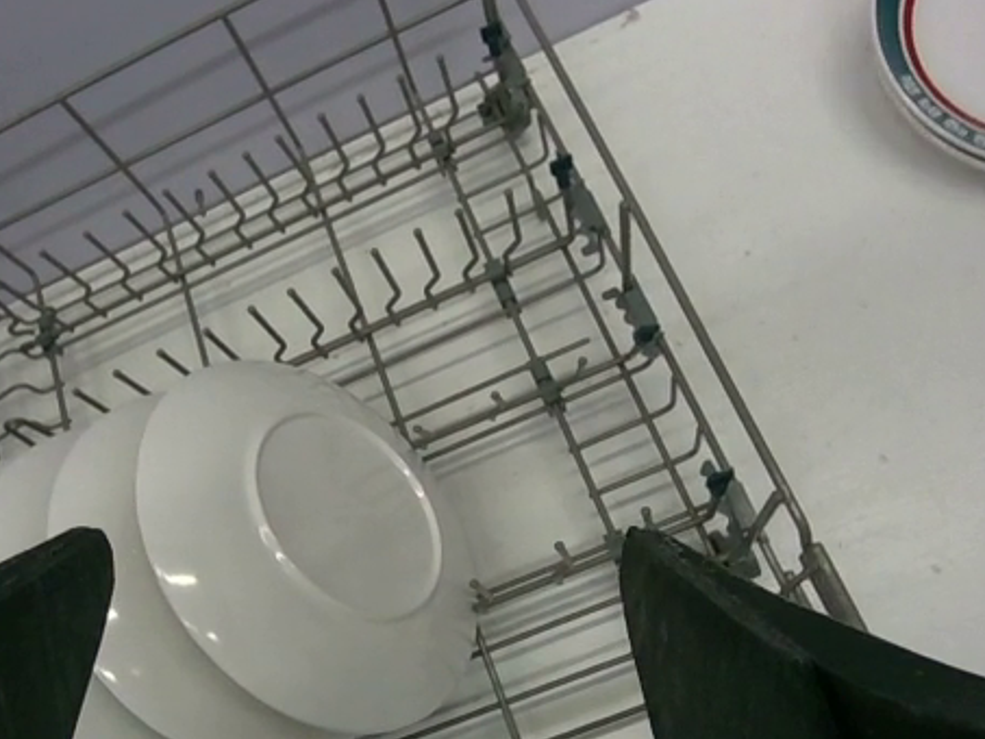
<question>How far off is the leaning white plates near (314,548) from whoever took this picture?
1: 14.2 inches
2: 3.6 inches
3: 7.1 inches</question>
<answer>1</answer>
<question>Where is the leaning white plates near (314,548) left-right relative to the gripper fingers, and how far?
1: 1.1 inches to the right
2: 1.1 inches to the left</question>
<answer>2</answer>
